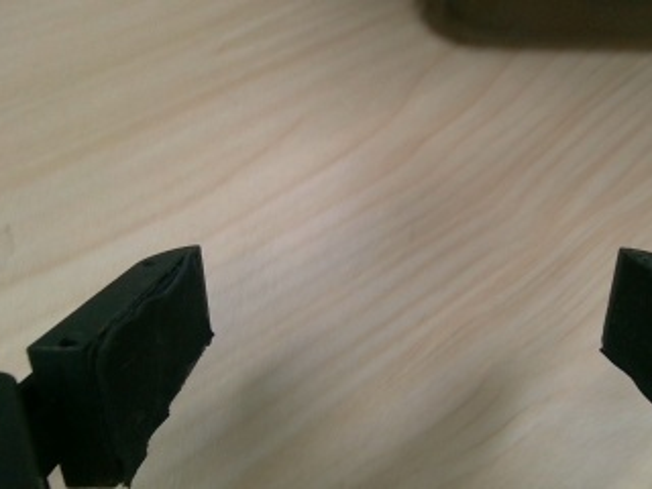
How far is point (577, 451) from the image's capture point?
0.349 feet

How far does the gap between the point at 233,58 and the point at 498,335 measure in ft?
0.46

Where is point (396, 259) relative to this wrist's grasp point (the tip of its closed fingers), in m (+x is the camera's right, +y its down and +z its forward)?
(0.001, -0.003, 0.020)

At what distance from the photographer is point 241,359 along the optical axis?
0.12 m

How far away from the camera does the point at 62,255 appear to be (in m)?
0.14

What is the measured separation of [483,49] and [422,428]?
0.487 feet

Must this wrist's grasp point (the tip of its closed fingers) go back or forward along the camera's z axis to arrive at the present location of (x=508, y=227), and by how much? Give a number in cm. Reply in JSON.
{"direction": "forward", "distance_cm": 2.5}

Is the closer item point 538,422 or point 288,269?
point 538,422

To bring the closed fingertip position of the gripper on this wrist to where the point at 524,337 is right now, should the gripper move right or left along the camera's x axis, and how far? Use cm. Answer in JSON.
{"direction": "right", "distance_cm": 3.6}

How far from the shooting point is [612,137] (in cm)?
15.4

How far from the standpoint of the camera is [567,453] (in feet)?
0.35

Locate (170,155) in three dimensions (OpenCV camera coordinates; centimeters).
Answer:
(-5.1, -2.9, 15.1)

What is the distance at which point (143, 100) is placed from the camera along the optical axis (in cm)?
16.3

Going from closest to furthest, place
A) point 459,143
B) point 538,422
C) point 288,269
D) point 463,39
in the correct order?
point 538,422 < point 288,269 < point 459,143 < point 463,39

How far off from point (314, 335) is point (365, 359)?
0.051 feet

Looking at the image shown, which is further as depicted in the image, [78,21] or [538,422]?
[78,21]

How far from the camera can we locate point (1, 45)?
0.579 ft

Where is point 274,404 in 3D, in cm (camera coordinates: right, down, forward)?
(-1.3, 4.1, 11.4)

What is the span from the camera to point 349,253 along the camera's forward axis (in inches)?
5.26

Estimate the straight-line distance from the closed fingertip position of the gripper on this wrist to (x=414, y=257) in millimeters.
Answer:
22

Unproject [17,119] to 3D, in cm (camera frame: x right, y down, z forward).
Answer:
(-10.4, -4.3, 16.0)

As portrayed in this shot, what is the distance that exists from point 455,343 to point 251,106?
0.11 m

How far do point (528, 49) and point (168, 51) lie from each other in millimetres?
144

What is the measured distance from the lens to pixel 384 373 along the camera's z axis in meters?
0.12

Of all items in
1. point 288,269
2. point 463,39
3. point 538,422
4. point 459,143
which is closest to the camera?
point 538,422

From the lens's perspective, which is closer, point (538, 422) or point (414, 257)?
point (538, 422)

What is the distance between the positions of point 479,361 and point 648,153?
10.5 cm
